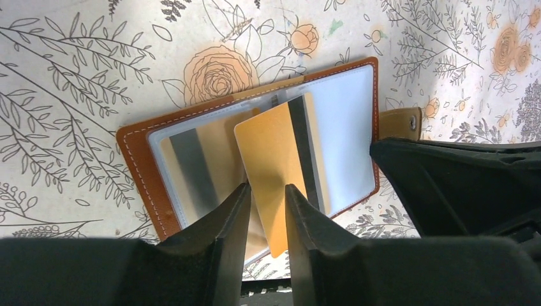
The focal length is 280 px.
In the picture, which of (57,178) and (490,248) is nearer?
(490,248)

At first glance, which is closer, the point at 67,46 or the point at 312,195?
the point at 67,46

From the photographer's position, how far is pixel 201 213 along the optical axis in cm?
14.3

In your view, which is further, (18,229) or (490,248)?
(18,229)

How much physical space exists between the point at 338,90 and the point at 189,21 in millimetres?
89

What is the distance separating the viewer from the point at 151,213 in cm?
13.3

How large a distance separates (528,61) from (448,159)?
24.5cm

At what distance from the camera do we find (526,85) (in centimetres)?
30.4

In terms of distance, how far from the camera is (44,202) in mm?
115

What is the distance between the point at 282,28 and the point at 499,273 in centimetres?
14.5

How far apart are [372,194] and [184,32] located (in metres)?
0.171

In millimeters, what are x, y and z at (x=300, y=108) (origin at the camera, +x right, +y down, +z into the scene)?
(16, -26, 151)

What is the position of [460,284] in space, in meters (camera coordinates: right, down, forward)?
(0.021, 0.014, 0.030)

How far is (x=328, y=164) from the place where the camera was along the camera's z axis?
0.174m

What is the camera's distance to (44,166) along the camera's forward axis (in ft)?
0.369

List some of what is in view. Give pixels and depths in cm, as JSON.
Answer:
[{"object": "gold-tan credit card", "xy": [274, 159], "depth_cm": 15.0}]

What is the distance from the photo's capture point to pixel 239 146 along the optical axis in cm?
13.7

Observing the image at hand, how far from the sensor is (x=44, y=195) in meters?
0.115
